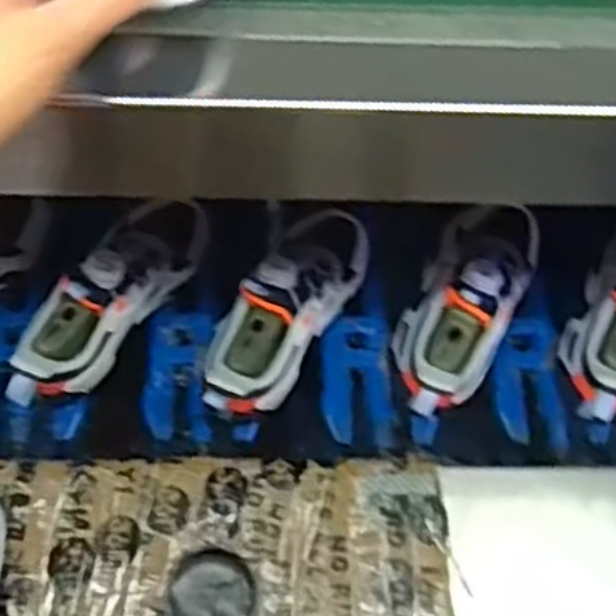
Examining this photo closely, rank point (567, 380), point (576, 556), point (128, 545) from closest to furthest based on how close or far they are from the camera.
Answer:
point (128, 545)
point (567, 380)
point (576, 556)

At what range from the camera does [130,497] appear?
0.699 m

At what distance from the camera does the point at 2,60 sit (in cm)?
32.9

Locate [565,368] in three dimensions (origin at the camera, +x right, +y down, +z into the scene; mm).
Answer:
(199, 45, 762)

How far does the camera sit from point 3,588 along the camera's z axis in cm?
67.7

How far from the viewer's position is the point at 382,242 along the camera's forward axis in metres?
0.819

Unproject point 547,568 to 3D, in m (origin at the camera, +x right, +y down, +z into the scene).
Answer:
(0.305, 0.329, 1.285)

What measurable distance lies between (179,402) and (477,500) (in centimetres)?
67.2

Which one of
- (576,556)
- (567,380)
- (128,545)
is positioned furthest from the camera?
(576,556)

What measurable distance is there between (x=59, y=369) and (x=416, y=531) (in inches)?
10.95

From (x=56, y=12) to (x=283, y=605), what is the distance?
467mm

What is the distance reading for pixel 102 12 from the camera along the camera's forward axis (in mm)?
342

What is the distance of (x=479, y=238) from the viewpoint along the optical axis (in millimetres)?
807

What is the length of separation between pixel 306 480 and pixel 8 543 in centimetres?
21.2

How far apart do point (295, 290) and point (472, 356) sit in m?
0.142

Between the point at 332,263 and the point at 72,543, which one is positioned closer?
the point at 72,543

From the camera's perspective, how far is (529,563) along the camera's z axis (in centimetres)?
129.6

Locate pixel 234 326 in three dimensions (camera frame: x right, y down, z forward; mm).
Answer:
(-54, 13, 718)

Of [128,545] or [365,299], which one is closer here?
[128,545]

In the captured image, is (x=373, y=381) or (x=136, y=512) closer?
(x=136, y=512)

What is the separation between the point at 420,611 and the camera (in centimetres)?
68.5

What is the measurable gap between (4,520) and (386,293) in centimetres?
34.0

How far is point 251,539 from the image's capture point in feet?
2.281
